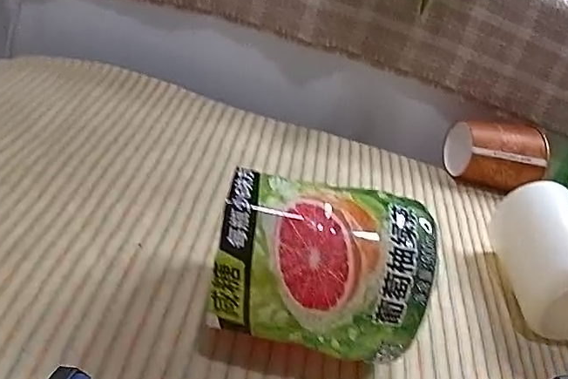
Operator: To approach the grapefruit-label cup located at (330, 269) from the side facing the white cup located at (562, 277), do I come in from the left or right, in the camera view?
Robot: right
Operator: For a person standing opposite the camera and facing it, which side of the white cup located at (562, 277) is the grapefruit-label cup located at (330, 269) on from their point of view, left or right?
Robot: right
